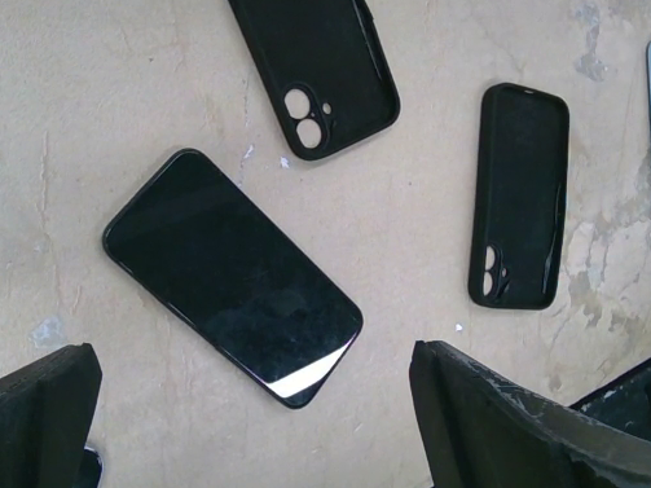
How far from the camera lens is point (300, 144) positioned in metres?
0.311

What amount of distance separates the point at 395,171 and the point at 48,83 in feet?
0.657

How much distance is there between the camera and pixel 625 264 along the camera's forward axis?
1.527 ft

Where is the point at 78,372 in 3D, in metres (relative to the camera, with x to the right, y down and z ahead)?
(-0.060, 0.031, 0.129)

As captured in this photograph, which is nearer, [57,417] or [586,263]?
[57,417]

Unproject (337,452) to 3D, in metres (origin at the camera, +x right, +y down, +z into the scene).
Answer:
(0.006, 0.126, 0.334)

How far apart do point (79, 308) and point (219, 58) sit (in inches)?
5.80

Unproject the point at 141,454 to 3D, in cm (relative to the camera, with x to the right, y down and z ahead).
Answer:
(-9.5, 10.9, 27.6)

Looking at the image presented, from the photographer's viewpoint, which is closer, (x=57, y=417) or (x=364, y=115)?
(x=57, y=417)

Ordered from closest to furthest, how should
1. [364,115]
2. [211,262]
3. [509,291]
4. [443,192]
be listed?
[211,262] < [364,115] < [443,192] < [509,291]

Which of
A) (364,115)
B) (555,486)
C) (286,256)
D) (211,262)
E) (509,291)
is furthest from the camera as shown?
(509,291)

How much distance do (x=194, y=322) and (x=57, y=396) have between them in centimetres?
16.4

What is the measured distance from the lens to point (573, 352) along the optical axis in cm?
43.7

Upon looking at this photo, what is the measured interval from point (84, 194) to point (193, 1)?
0.115m

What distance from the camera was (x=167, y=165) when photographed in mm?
275

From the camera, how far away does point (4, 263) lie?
0.800 feet

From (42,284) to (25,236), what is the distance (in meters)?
0.024

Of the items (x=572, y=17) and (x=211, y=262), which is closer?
(x=211, y=262)

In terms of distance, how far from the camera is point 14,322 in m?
0.246

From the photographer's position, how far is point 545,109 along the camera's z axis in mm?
408

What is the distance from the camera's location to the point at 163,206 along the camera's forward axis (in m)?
0.274

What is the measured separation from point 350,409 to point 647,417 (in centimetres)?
29.3

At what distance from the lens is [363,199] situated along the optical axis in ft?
1.112
